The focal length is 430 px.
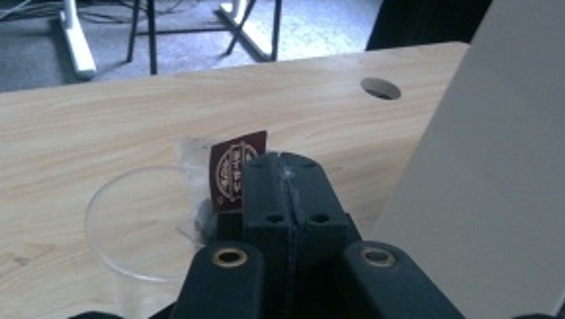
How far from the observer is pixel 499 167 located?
0.662 feet

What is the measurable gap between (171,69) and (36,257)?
52.92 inches

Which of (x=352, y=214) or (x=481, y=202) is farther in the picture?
(x=352, y=214)

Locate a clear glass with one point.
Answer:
(143,226)

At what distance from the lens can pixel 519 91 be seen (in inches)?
7.51

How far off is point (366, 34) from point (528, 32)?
2047 mm

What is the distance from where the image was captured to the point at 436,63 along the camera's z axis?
60.6 cm

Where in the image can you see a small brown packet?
[235,171]

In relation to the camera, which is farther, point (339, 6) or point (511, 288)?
point (339, 6)

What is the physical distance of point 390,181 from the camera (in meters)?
0.396

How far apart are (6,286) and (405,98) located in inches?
17.37

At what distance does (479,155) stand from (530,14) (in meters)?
0.063

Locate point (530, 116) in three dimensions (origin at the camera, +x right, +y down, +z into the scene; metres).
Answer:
(0.102, -0.018, 0.187)

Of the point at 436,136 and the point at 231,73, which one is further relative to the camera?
the point at 231,73

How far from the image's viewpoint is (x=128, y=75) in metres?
1.449

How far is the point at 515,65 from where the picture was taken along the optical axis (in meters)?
0.191

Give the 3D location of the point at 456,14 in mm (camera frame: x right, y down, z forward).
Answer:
(518, -434, 1351)

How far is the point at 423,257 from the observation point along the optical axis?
250 millimetres

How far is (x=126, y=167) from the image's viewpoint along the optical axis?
1.105 feet
